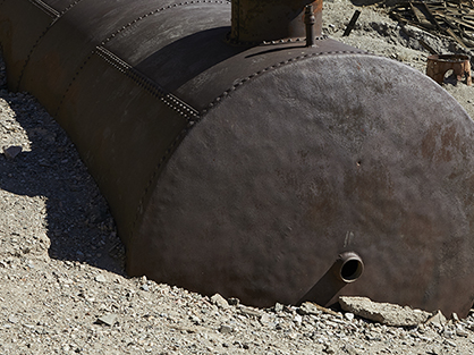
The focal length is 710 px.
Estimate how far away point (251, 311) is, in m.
4.46
